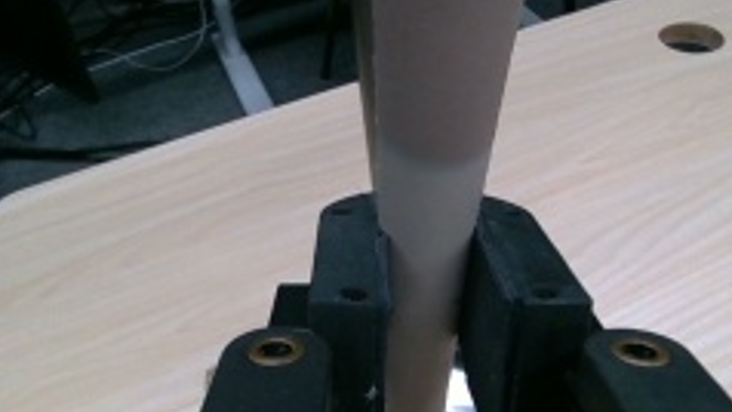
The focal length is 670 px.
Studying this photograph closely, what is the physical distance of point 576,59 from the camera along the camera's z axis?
1.757 feet

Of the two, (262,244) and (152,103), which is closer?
(262,244)

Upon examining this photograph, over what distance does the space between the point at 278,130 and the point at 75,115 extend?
1389 mm

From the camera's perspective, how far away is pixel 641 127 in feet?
1.53

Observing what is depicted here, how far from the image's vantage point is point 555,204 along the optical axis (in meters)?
0.42

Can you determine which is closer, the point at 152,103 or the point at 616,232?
the point at 616,232

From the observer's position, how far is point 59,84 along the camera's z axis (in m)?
1.66

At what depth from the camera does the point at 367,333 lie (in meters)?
0.08

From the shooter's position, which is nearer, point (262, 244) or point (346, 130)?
point (262, 244)

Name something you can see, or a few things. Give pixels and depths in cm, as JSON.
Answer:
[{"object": "spatula", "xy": [447, 69], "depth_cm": 7.5}]

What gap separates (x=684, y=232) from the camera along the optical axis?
15.41 inches

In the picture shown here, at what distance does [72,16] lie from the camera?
6.803 ft

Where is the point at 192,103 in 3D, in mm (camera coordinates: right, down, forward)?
(-439, -257, 1712)

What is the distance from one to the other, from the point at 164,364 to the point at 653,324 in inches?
10.34

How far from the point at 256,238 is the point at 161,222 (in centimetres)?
6.9

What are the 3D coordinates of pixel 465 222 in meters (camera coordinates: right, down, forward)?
(0.014, 0.002, 0.093)

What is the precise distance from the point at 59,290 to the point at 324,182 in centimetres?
17.9

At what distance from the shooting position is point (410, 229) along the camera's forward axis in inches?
3.60
